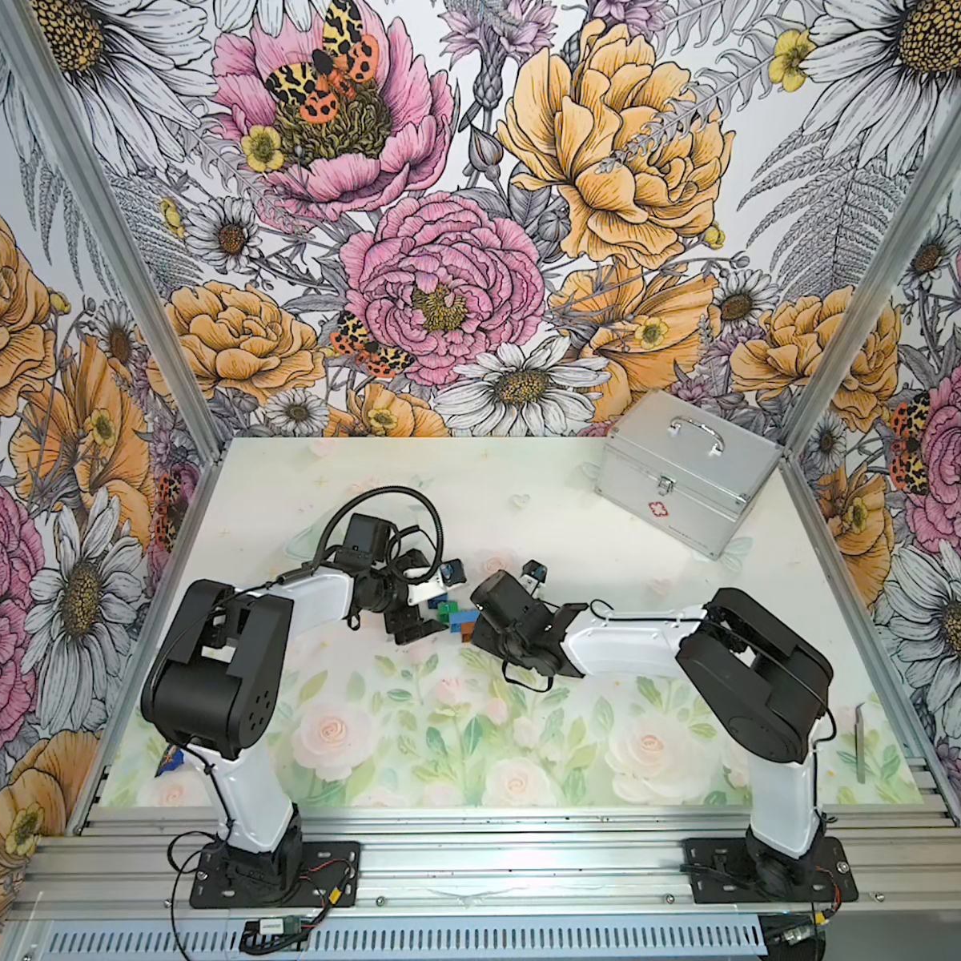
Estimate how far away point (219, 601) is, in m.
0.527
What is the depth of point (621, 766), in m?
0.843
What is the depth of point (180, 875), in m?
0.725
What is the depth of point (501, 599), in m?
0.747
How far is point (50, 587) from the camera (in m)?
0.801
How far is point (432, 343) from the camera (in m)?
1.095
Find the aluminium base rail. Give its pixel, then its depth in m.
(50, 856), 0.797 m
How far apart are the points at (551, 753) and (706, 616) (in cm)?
40.1
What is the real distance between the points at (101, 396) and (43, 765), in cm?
51.4
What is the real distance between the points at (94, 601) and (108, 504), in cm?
14.7
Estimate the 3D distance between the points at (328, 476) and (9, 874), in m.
0.727
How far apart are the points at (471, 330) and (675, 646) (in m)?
0.709
